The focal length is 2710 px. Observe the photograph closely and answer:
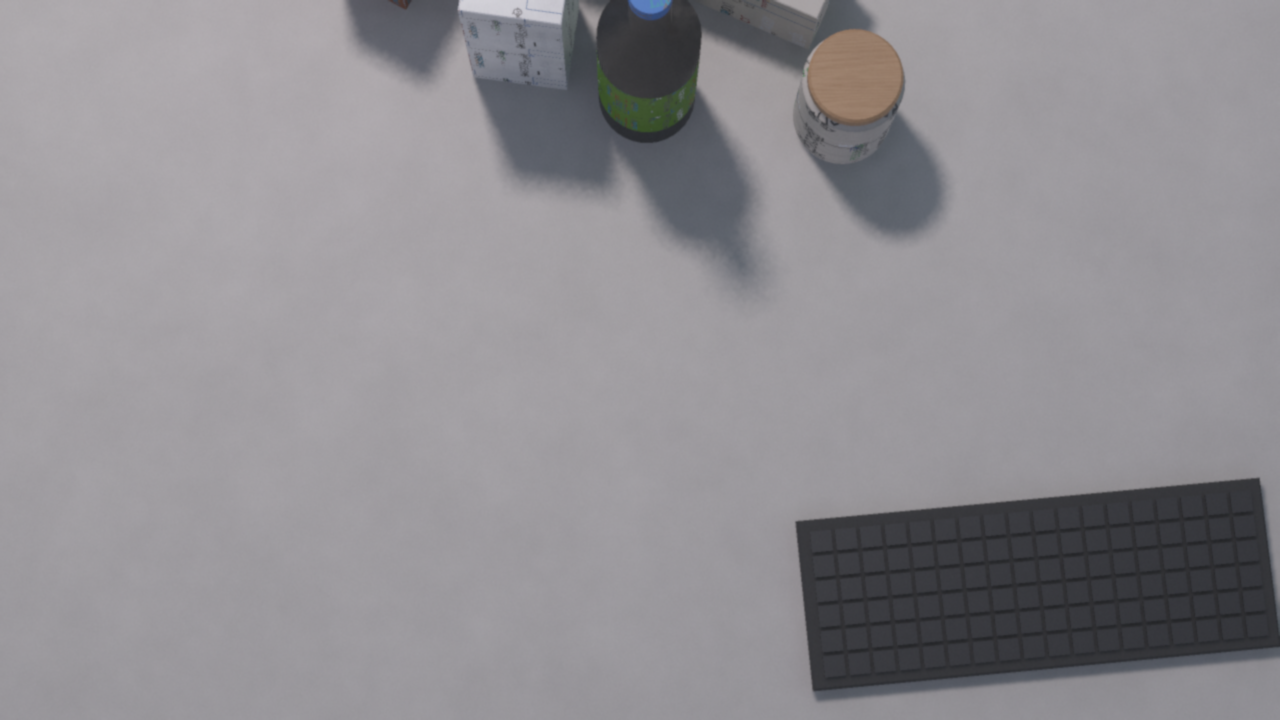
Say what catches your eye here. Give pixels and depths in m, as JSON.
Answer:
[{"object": "keyboard", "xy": [1036, 584], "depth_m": 2.062}]

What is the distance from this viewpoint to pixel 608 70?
1945 mm

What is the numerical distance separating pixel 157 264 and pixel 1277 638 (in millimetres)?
908

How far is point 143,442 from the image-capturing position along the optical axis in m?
2.087

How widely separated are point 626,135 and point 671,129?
0.124ft

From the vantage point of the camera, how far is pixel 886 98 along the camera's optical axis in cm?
198.6

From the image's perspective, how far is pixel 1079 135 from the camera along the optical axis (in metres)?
2.124

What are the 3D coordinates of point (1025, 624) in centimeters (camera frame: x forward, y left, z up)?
(205.5, -29.3, -20.1)

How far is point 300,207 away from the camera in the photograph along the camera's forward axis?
2113 mm

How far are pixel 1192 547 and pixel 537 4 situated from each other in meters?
0.648

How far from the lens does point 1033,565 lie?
206.1 cm

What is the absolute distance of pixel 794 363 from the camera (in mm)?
2098

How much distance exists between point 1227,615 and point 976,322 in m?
0.294

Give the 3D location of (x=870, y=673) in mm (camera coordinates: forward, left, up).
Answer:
(2052, -175, -238)

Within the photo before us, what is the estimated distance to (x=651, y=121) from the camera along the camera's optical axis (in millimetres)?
2046
